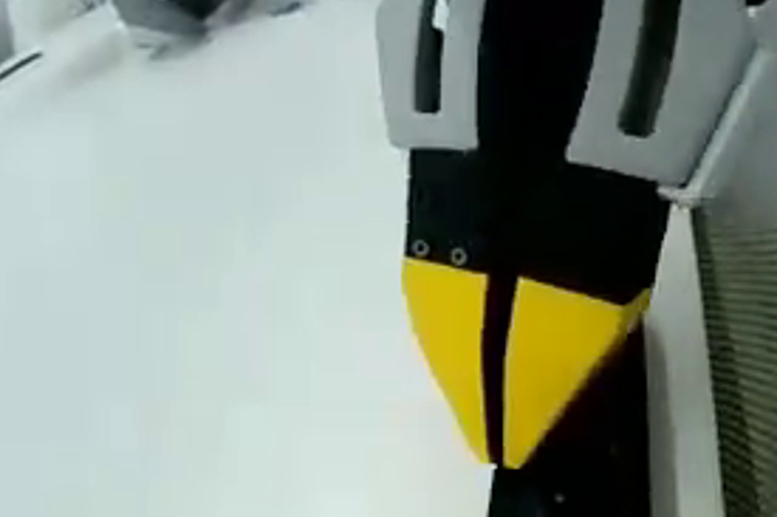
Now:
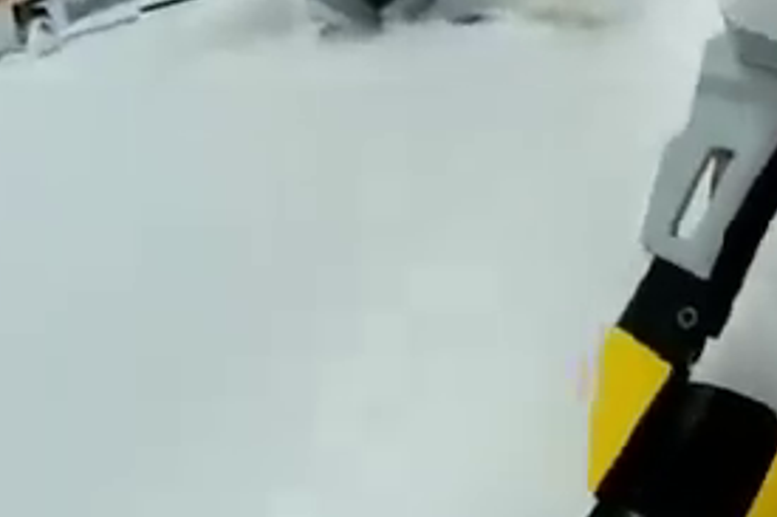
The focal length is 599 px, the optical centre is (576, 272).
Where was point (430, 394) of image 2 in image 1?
[294, 366]
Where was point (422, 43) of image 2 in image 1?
[249, 42]
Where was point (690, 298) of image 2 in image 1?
moved
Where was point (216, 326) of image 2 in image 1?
[87, 361]
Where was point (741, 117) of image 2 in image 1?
moved
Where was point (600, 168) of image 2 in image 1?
hidden
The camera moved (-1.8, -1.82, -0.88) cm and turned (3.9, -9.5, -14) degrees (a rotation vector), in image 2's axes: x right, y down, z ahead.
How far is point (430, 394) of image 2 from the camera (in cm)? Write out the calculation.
Match in image 1: (294, 366)
Lens distortion: too large to triangulate
Depth: about 20.0 cm
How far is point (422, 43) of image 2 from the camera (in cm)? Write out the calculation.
Match in image 1: (249, 42)
Lens distortion: too large to triangulate
Depth: about 52.5 cm
